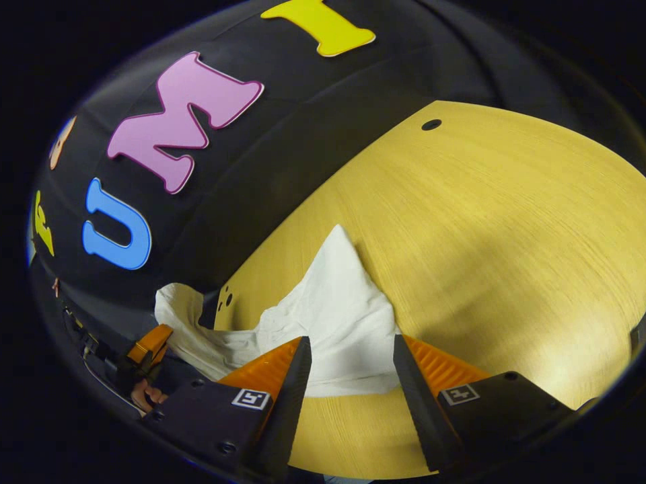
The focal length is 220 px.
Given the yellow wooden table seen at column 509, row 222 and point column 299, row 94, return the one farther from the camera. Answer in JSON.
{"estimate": "point column 299, row 94"}
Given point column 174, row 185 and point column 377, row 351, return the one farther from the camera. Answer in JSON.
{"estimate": "point column 174, row 185"}
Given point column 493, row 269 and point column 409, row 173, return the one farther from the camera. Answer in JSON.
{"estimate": "point column 409, row 173"}
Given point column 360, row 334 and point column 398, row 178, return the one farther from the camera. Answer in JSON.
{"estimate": "point column 398, row 178"}
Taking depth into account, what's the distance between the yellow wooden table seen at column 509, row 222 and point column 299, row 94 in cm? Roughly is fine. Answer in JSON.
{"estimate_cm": 51}
